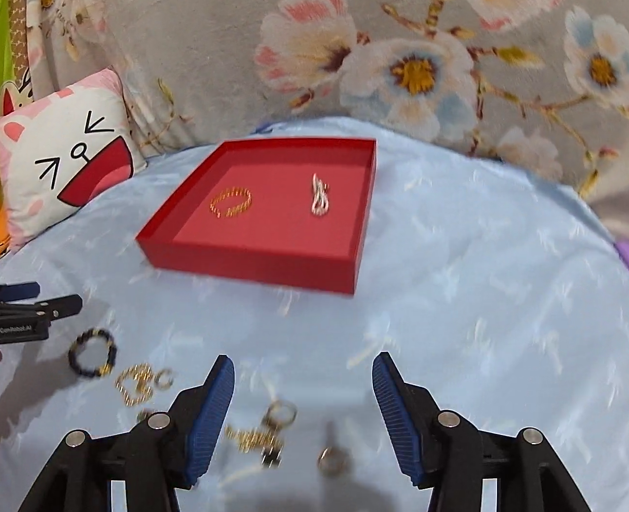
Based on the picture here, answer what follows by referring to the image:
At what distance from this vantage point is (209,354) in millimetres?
230

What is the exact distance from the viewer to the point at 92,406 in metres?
0.182

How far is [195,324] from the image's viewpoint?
0.842ft

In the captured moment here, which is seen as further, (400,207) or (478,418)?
(400,207)

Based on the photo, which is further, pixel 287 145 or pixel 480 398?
pixel 287 145

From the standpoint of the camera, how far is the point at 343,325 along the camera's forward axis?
25.0cm

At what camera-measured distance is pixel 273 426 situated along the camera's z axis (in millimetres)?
181

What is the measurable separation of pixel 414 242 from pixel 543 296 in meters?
0.161

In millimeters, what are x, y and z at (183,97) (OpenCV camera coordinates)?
(-260, -330, 515)

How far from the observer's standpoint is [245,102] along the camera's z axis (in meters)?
0.509

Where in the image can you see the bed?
(472, 301)

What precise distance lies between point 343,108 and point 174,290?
389mm

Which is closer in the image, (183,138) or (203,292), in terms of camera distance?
(203,292)

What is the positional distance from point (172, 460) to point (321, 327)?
0.198 meters

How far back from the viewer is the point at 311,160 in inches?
17.53

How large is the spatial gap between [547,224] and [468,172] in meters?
0.139

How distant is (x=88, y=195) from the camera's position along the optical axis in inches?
19.40

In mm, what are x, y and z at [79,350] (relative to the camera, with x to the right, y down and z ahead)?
(-241, 90, 227)
